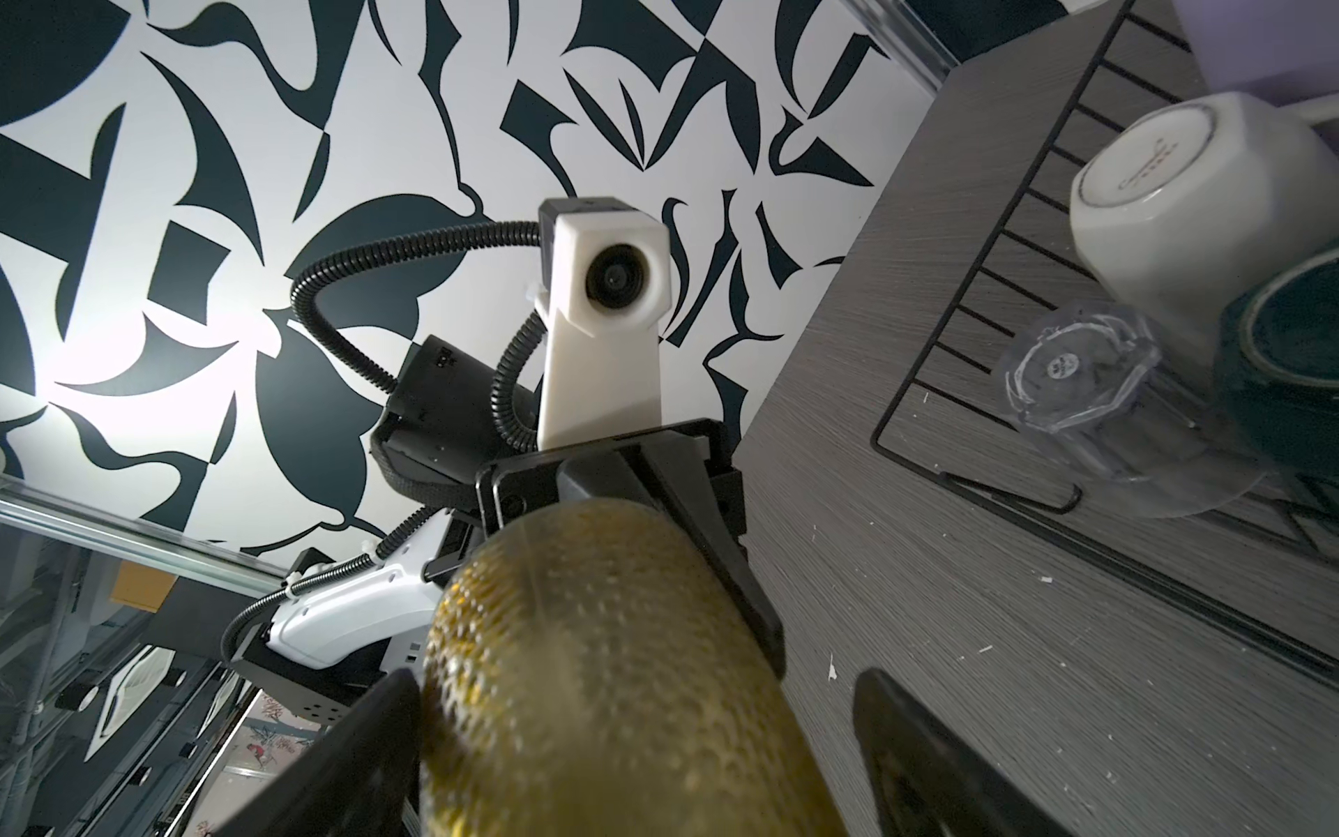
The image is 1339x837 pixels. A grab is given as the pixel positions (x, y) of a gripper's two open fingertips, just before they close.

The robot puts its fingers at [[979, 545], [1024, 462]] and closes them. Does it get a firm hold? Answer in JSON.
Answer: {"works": true}

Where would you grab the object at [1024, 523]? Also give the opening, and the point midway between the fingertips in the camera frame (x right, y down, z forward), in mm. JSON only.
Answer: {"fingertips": [[928, 515], [962, 444]], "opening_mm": 59, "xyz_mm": [239, 43, 371]}

